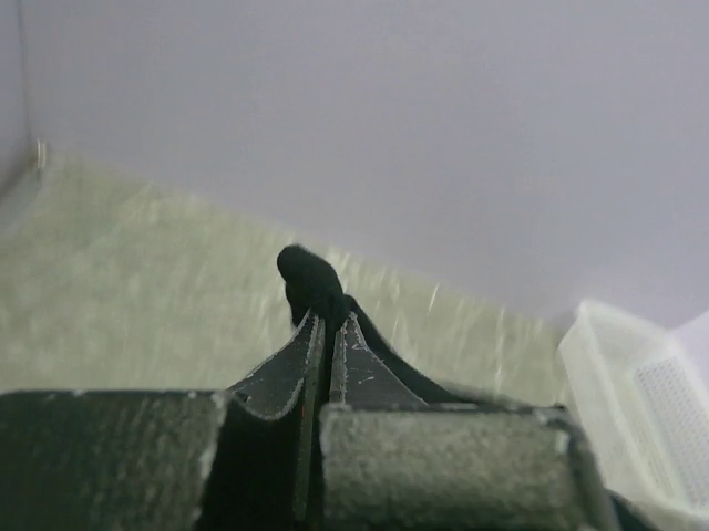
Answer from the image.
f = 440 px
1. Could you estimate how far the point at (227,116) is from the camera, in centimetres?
58.2 centimetres
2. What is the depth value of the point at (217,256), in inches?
24.8 inches
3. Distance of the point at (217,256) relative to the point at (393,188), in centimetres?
27.9 centimetres
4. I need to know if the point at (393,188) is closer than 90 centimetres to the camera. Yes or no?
yes
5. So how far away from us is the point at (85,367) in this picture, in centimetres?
46.4 centimetres
